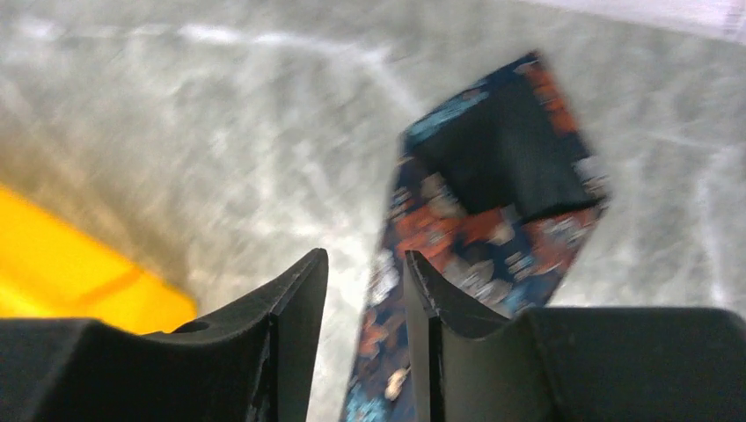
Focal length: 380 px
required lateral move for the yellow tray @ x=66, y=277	left
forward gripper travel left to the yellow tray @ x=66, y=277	1.6 cm
